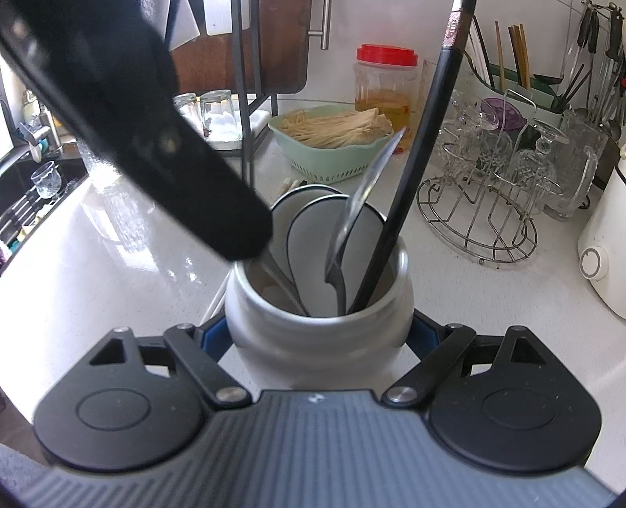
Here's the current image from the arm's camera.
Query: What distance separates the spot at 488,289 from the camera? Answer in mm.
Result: approx. 269 mm
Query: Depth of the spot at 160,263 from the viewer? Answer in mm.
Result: approx. 291 mm
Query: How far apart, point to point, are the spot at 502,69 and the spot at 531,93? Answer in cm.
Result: approx. 6.3 cm
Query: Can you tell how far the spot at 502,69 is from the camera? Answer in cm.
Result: approx. 34.1 cm
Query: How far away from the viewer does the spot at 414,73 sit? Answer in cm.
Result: approx. 37.5 cm
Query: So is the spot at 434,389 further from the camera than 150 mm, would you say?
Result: no
